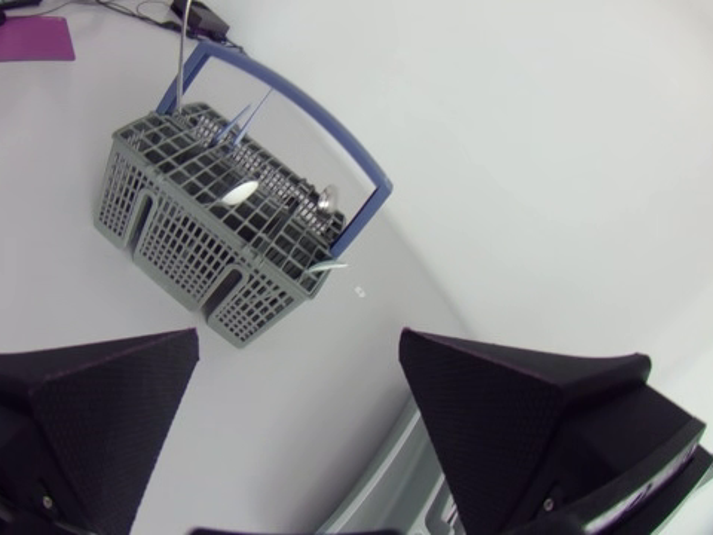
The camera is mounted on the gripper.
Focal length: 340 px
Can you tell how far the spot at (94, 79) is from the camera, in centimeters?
36.5 cm from the camera.

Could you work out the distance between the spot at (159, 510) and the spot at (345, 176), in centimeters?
72.2 cm

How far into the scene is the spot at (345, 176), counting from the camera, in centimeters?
Looks like 76.4 cm.

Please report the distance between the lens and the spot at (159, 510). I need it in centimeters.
About 17.8 cm.

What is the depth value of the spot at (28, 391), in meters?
It's roughly 0.029 m from the lens.

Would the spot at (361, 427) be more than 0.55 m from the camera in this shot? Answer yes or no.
no

